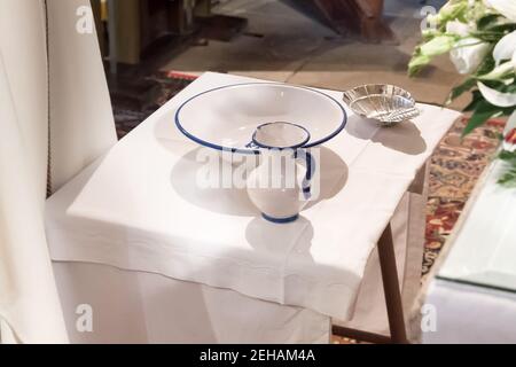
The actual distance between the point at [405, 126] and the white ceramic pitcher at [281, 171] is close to 0.45 m.
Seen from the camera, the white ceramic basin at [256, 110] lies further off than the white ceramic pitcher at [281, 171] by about 0.37 m.
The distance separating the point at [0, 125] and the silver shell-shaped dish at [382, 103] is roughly 0.82 m.
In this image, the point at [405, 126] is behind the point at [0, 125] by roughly 0.38 m.
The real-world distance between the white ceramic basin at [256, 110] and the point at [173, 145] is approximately 0.19 m.
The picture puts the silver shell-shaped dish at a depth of 2.36 m.
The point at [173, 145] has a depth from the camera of 2.27 m.
